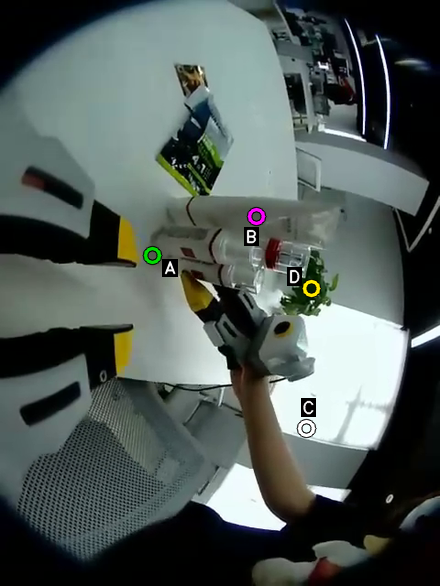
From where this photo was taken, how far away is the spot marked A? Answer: roughly 8.6 in
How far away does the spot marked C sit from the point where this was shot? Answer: roughly 72.3 in
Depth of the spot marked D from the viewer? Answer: roughly 35.7 in
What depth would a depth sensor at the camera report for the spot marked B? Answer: roughly 6.7 in
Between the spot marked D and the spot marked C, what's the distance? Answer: roughly 79.6 in
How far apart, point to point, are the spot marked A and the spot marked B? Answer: roughly 5.0 in
